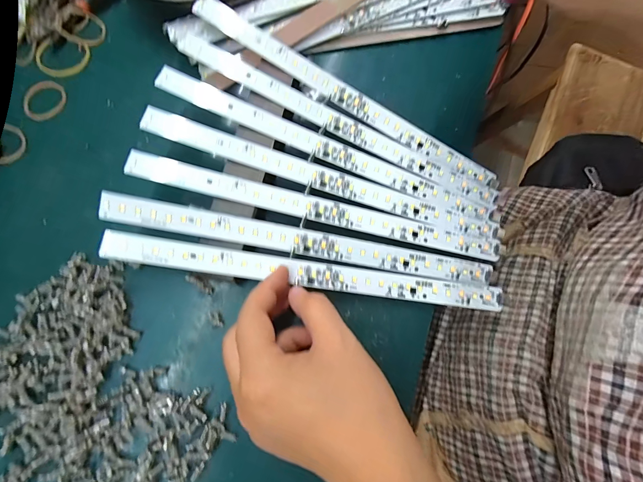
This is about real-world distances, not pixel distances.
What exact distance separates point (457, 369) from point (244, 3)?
373 mm

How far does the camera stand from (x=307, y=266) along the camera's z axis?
0.239 m

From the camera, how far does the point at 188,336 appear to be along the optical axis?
0.240 m

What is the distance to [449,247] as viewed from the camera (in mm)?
252

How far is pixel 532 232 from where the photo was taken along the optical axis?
29.3 cm

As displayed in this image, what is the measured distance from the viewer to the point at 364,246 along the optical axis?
24.5 centimetres

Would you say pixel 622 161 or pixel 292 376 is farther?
pixel 622 161

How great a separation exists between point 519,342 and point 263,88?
280 millimetres

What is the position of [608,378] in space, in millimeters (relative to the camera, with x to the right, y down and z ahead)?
(143, 68, 164)

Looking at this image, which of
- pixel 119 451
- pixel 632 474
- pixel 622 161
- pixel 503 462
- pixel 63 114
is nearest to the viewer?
pixel 632 474

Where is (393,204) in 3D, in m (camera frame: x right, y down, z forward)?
(0.056, -0.028, 0.257)

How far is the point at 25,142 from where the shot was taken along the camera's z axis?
27.3 cm

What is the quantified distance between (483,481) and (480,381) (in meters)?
0.075

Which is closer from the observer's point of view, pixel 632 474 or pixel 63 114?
pixel 632 474

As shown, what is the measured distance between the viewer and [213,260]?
0.757ft

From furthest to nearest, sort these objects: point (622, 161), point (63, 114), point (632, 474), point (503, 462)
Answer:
point (622, 161)
point (63, 114)
point (503, 462)
point (632, 474)

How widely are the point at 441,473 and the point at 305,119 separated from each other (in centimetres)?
33.1

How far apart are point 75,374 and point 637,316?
12.89 inches

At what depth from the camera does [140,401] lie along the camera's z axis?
222mm

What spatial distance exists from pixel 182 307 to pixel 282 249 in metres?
0.087

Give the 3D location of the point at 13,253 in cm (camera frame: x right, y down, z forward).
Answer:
(-23.1, 1.0, 24.7)

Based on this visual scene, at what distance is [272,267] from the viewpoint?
0.775 feet

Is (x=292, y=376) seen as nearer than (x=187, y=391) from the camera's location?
Yes
